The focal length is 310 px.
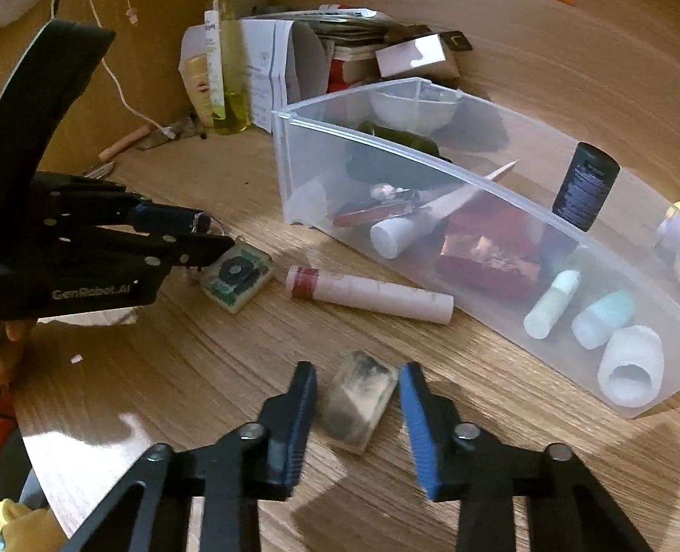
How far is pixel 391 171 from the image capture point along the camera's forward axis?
0.131 metres

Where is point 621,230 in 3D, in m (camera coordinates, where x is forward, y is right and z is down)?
(0.178, 0.229, -0.042)

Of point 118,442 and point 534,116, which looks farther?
point 534,116

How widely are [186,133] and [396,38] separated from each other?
0.273m

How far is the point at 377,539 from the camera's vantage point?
0.084m

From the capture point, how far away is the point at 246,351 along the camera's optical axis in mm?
141

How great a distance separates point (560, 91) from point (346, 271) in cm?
31.6

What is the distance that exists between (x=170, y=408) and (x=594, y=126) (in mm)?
439

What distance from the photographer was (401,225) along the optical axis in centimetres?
14.8

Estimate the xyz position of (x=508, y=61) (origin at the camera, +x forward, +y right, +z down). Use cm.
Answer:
(25.3, 18.3, -24.6)

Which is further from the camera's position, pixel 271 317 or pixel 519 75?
pixel 519 75

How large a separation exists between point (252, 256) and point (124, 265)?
76 mm

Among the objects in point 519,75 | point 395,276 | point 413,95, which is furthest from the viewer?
point 519,75

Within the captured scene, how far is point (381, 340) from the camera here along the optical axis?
5.75 inches

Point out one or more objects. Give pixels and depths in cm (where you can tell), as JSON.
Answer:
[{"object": "pink tube", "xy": [372, 290], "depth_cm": 15.1}, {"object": "clear plastic bin", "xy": [305, 125]}, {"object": "dirty eraser-like block", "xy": [359, 407], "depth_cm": 11.2}, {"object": "green square case", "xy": [237, 275], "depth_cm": 16.0}]

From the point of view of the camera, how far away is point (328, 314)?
15.7cm

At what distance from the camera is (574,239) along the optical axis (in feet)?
0.291

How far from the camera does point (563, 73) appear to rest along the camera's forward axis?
8.71 inches
